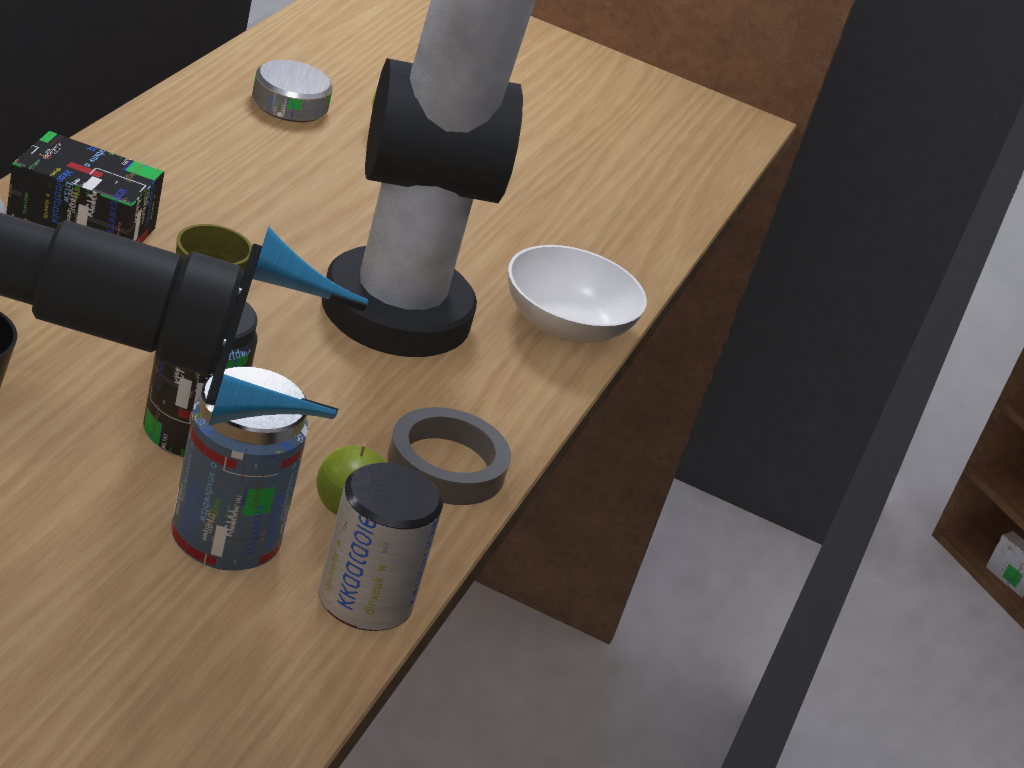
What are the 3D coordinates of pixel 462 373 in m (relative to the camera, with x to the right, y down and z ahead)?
(-0.046, -0.010, 1.715)

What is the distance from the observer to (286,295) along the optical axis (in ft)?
5.732

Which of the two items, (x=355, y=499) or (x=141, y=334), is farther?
(x=355, y=499)

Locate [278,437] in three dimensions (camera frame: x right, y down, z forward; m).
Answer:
(-0.169, 0.039, 1.353)

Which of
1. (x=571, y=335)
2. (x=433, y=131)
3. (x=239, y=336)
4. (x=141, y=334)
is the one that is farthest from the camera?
(x=571, y=335)

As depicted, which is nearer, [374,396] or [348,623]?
[348,623]

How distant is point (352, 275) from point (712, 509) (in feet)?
5.174

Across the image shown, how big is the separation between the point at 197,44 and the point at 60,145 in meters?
0.785

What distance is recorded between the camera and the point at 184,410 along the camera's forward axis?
1.482 meters

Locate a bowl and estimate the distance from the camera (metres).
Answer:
(574, 293), 1.864 metres

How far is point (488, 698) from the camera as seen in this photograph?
105.90 inches

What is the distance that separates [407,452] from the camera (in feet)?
5.105

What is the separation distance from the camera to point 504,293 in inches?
72.72

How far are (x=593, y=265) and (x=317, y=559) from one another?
0.537 meters

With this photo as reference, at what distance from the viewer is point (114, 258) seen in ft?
3.678

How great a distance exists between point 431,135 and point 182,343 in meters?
0.528

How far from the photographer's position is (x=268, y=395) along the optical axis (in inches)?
44.97

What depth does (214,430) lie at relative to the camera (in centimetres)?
135.3
